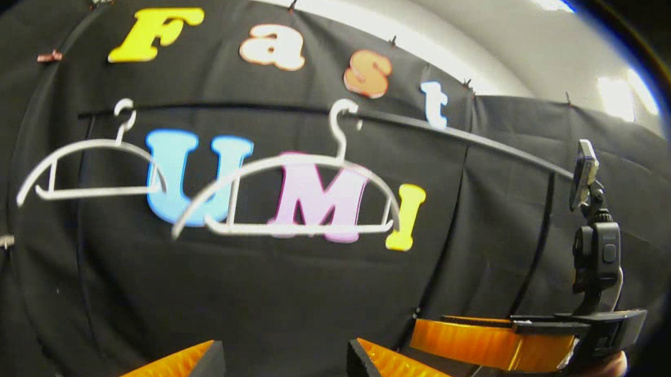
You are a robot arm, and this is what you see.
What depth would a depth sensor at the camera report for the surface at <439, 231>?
It's about 104.1 cm away.
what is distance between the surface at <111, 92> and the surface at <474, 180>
approx 140.9 cm
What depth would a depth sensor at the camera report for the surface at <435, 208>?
103.9 cm, roughly.
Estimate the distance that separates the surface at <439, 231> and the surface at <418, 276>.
Around 23.0 cm, point to point.
